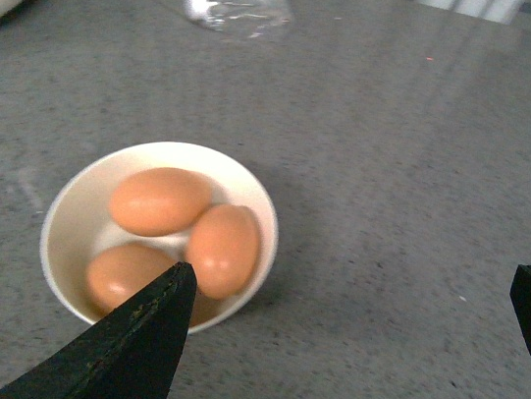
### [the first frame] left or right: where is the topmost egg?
Left.

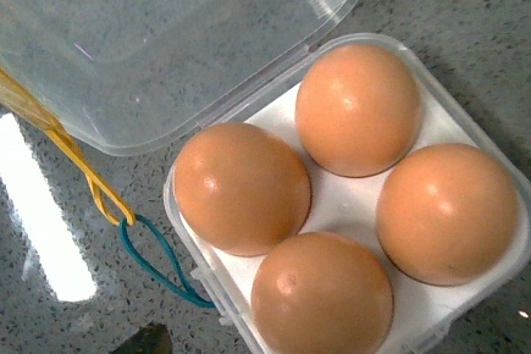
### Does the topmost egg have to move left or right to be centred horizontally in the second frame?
Left.

